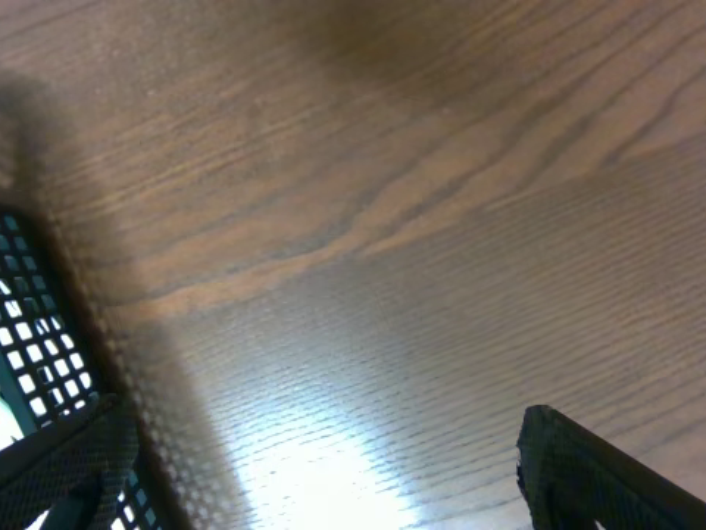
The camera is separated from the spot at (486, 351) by 0.279 m.
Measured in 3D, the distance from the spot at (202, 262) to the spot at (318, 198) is 0.079 m.
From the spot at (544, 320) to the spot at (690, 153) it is 0.120 m.
